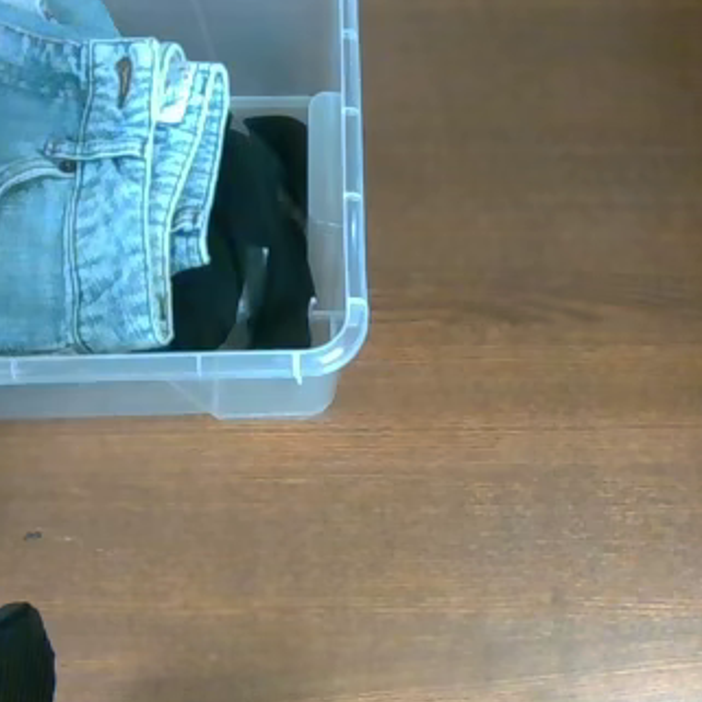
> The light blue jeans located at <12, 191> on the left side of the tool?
Yep
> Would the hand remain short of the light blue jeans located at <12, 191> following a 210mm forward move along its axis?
Yep
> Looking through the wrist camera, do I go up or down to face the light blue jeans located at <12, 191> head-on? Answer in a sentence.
From the wrist cam's viewpoint, getting the tool on the light blue jeans located at <12, 191> means going up.
